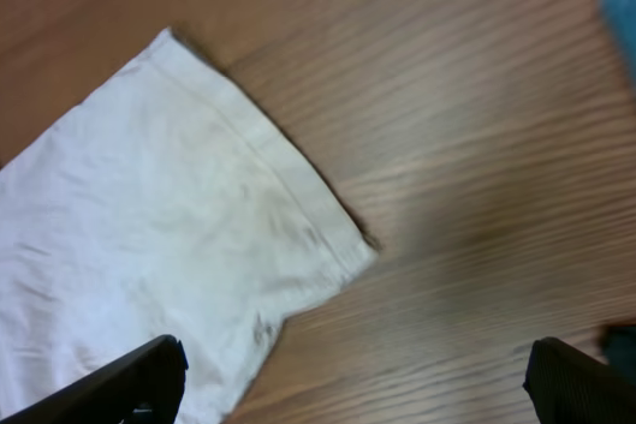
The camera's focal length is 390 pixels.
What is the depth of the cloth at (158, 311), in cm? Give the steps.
Actual size ~ 32.0 cm
Opposite edges: (13, 160), (240, 397)
Apparent size = sqrt((240 - 13)**2 + (397 - 160)**2) = 328 px
Depth = focal length * actual size / apparent size = 390 * 32.0 / 328 = 38.0 cm
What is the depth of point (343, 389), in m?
0.339
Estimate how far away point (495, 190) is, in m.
0.285
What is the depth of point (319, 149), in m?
0.310
